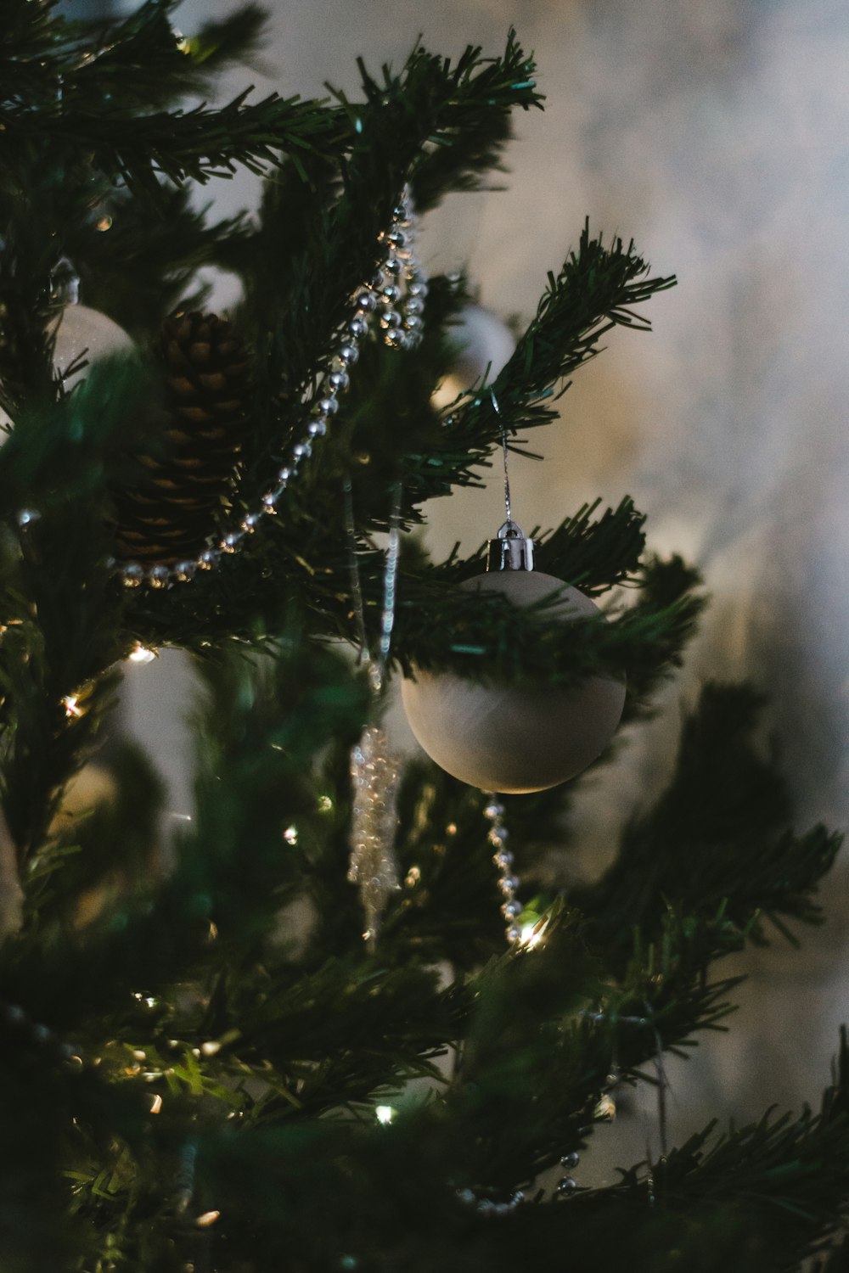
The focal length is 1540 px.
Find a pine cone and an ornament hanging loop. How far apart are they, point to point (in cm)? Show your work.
Pine cone: at (186, 443), depth ≈ 42.5 cm
Ornament hanging loop: at (509, 531), depth ≈ 45.1 cm
Difference in the image plane ≈ 9.3 cm
Depth difference = 45.1 − 42.5 = 2.6 cm
Total distance = √(difference in the image plane² + depth difference²) = √(9.3² + 2.6²) = 9.7 cm
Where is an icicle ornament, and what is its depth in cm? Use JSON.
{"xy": [373, 825], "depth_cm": 42.3}
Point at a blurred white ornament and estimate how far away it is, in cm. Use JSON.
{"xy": [510, 713], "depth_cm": 40.8}
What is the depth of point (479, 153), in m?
0.558
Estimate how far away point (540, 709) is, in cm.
40.7
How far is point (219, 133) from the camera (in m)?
0.432
